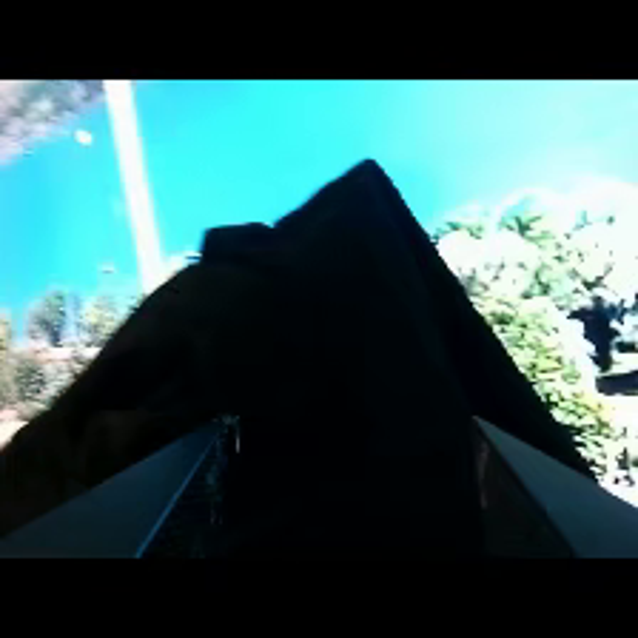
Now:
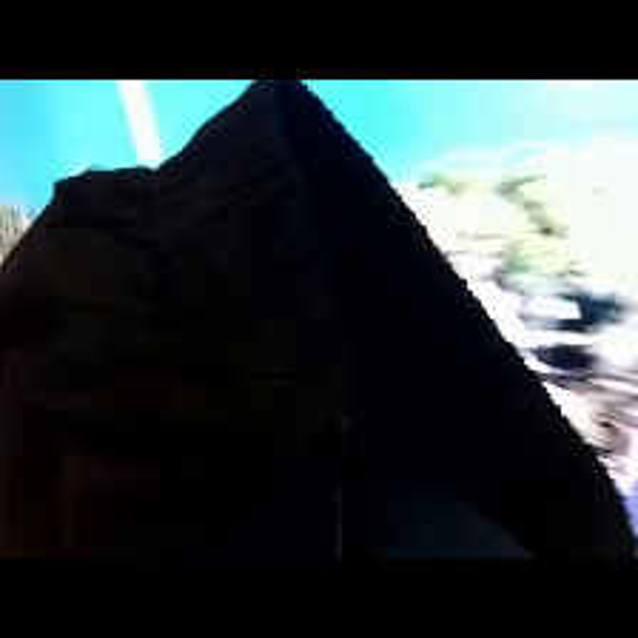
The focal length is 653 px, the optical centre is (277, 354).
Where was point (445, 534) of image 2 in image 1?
on the gripper
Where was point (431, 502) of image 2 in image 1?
on the gripper
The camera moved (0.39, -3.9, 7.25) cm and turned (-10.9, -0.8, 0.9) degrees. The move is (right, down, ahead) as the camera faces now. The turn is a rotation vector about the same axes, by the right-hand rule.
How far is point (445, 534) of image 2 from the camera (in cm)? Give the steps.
In image 1: it moves with the camera, so can't triangulate
Depth ≈ 10.4 cm
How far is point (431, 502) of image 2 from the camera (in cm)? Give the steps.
In image 1: it moves with the camera, so can't triangulate
Depth ≈ 11.5 cm
